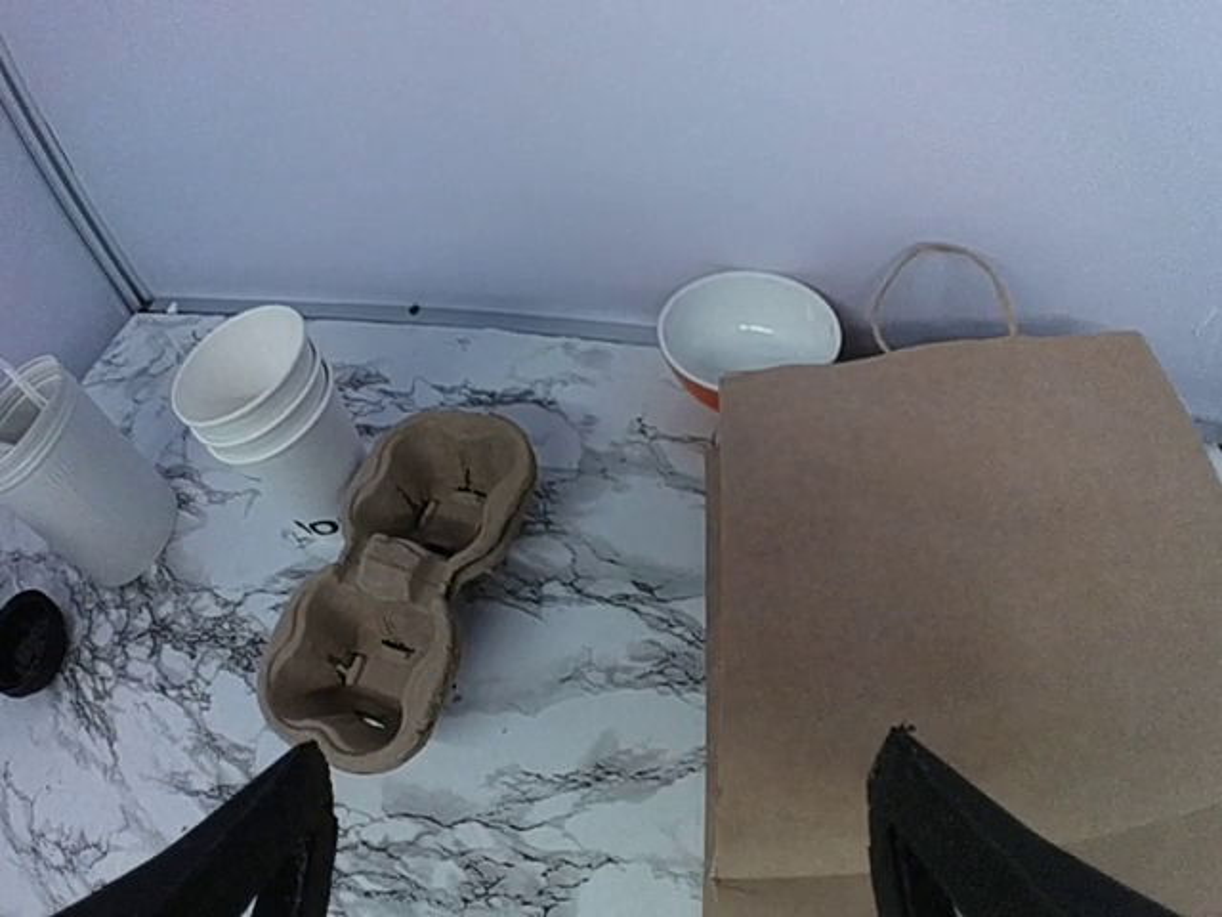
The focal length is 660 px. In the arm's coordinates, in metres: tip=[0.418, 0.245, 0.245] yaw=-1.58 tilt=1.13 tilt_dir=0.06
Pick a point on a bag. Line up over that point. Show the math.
Bag: pixel (955, 593)
Going straight down, the gripper lands at: (666, 860)
Gap right in the image ≈ 0.123 m
Gap up in the image ≈ 0.079 m
Image right, in the arm's axes = (cos(yaw), sin(yaw)) = (cos(-1.58), sin(-1.58)) = (-0.009, -1.000)
Image up, in the arm's axes = (-sin(yaw), cos(yaw)) = (1.000, -0.009)
Move = gap right * image right + gap up * image up = 0.123 * (-0.009, -1.000) + 0.079 * (1.000, -0.009) = (0.078, -0.124) m
Target = tip + move = (0.418, 0.245) + (0.078, -0.124) = (0.496, 0.121) m
Length of the move = sqrt(0.078^2 + (-0.124)^2) = 0.146 m
Lined up already (within 0.02 m)? 0.146 >= 0.02, so no
